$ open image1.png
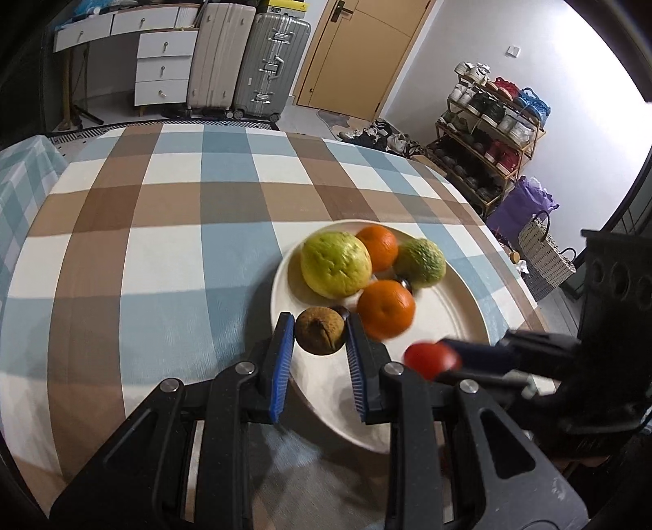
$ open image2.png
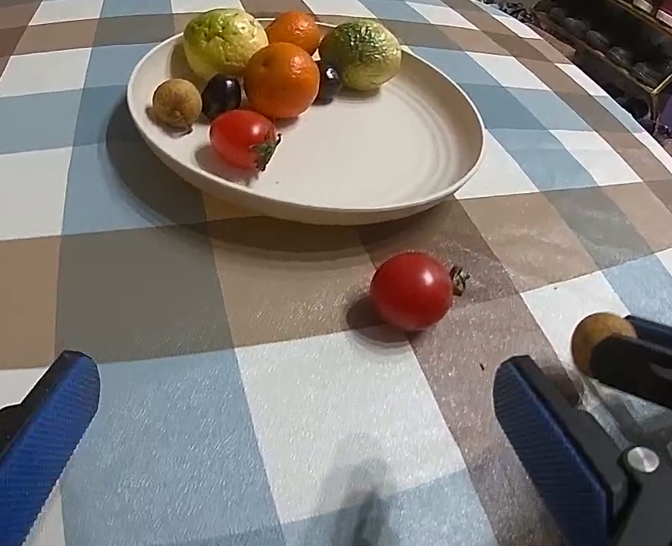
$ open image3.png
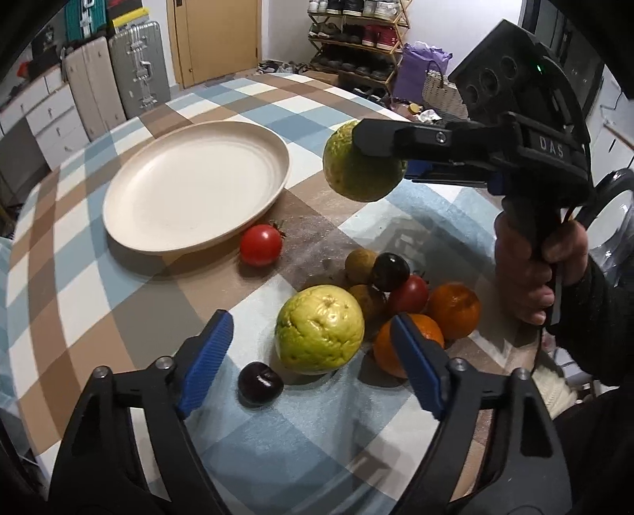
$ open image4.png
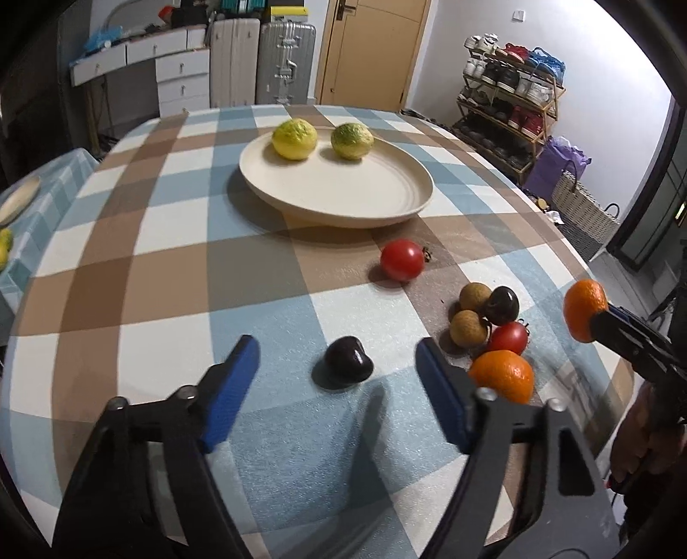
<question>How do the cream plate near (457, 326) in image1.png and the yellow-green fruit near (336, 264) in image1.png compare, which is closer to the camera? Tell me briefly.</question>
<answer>The yellow-green fruit, I think.</answer>
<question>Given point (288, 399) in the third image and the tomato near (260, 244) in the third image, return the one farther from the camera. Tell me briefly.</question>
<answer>Looks like the tomato near (260, 244) in the third image.</answer>
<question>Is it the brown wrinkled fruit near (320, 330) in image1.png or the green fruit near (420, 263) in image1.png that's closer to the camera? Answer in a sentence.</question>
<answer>It looks like the brown wrinkled fruit is nearer.</answer>
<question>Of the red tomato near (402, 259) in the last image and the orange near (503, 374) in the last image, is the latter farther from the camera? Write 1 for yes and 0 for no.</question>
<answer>0</answer>
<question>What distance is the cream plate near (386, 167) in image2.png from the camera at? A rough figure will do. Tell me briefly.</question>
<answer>About 248 mm from the camera.</answer>
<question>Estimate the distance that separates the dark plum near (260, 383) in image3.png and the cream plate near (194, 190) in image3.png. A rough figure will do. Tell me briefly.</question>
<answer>About 189 mm apart.</answer>
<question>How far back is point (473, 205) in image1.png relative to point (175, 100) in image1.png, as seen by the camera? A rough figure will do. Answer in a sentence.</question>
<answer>That's about 289 mm.</answer>
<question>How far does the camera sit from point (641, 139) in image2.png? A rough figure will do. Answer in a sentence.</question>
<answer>It's roughly 373 mm from the lens.</answer>
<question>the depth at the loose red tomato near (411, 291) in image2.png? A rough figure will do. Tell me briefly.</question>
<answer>Somewhere near 171 mm.</answer>
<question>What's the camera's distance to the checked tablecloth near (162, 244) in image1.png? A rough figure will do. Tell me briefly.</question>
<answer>Looks like 172 mm.</answer>
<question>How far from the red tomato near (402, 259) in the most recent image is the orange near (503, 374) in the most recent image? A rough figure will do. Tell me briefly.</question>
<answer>About 98 mm apart.</answer>
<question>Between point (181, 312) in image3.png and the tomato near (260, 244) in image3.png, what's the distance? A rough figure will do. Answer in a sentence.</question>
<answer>It's about 77 mm.</answer>
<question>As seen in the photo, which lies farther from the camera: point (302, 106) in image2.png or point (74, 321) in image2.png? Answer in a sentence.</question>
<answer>Point (302, 106) in image2.png lies farther out.</answer>
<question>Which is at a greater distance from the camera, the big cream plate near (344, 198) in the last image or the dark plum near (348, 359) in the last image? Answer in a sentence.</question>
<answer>The big cream plate is more distant.</answer>
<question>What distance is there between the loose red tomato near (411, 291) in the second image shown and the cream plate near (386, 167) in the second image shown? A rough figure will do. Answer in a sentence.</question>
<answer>My estimate is 99 mm.</answer>
